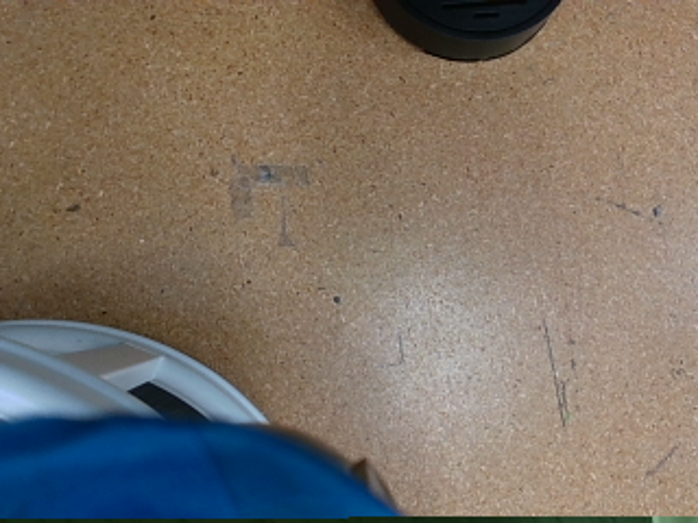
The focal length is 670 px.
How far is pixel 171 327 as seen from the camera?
36.2 cm

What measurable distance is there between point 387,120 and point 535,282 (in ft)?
0.414

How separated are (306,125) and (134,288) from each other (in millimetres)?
131

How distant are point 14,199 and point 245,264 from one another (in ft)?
0.416

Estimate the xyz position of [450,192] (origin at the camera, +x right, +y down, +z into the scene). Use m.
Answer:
(0.052, -0.039, 0.384)

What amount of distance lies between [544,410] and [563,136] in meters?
0.159

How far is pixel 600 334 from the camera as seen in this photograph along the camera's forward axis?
38.5cm

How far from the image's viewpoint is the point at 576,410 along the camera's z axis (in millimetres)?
380

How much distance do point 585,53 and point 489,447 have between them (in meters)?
0.238

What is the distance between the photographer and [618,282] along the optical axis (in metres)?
0.389

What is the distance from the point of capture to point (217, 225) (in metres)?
0.369

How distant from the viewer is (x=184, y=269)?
0.366m

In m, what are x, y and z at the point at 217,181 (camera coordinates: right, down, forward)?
(-0.079, -0.044, 0.372)

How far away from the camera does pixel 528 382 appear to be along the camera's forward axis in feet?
1.243

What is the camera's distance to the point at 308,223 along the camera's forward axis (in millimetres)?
374

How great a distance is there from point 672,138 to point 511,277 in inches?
5.13

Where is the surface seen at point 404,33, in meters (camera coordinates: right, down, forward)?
(0.026, -0.130, 0.383)

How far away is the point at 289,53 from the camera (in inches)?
15.05
